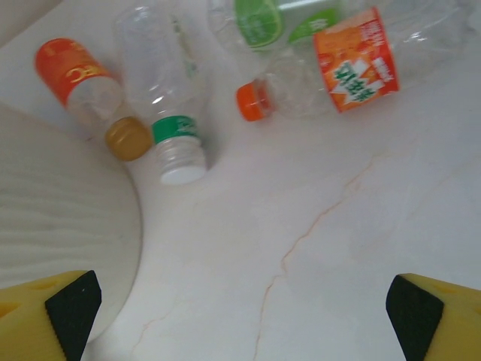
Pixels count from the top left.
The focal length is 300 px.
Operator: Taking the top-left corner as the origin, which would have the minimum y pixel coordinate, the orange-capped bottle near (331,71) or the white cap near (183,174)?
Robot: The orange-capped bottle
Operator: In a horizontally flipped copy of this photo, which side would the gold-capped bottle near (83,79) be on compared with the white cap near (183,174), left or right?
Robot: Right
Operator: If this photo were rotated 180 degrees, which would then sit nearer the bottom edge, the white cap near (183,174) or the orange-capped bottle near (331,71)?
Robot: The orange-capped bottle
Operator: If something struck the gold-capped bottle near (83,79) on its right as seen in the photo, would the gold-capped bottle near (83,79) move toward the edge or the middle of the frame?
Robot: The edge
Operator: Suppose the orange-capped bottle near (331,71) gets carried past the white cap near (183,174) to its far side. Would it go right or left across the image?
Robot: Left
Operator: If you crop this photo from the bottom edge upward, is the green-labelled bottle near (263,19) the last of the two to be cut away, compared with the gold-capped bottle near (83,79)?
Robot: Yes
